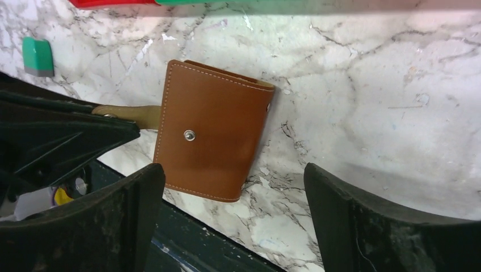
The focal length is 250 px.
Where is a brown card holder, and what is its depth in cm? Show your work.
Location: (216, 101)
Opposite edges: (160, 118), (257, 146)
Apparent size = sqrt((257 - 160)^2 + (146 - 118)^2) = 101 px
Real size ≈ 7.7 cm
Depth = focal length * real size / apparent size = 250 * 7.7 / 101 = 19.1 cm
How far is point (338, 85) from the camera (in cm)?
16.2
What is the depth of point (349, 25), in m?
0.151
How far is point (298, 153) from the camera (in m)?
0.187
